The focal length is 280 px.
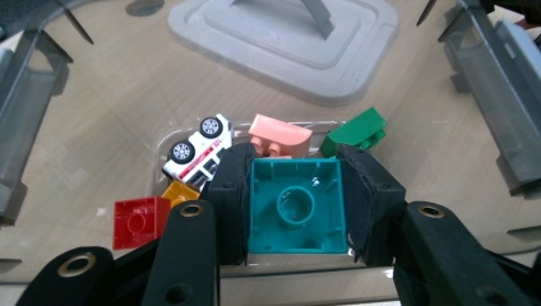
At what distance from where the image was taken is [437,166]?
243mm

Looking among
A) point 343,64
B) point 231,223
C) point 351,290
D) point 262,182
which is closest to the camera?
point 231,223

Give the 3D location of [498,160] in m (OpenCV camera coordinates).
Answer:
(0.106, 0.003, 0.128)

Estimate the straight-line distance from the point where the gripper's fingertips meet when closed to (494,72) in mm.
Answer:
109

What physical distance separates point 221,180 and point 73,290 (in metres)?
0.04

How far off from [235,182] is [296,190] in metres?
0.02

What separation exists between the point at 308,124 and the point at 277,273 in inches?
5.27

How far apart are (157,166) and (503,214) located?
294 millimetres

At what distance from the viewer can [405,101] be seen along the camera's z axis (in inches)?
10.80

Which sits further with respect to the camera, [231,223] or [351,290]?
[351,290]

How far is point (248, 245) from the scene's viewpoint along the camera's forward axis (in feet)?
0.28

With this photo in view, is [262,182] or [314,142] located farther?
[314,142]

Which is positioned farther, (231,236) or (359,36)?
(359,36)

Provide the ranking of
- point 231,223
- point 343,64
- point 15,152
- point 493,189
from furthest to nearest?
point 343,64
point 493,189
point 15,152
point 231,223

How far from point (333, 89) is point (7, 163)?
0.24 metres

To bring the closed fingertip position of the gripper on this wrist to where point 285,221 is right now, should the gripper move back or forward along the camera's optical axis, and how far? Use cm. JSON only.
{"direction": "back", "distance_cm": 2.5}

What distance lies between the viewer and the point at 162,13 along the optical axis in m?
0.34

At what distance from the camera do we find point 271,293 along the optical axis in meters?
0.20

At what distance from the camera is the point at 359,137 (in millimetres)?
218

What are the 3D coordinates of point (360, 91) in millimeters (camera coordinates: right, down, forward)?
(89, -62, 274)

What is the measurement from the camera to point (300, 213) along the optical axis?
3.78 inches

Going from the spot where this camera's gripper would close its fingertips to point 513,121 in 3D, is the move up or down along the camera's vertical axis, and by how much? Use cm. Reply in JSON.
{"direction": "up", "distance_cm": 2.1}

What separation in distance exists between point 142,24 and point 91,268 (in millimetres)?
350

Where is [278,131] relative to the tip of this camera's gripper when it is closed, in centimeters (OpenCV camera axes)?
(-0.3, -2.3, 9.3)

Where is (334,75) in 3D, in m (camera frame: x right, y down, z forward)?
(0.065, -0.079, 0.281)

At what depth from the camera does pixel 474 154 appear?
24.7 cm

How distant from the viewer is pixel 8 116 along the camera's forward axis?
0.12 m
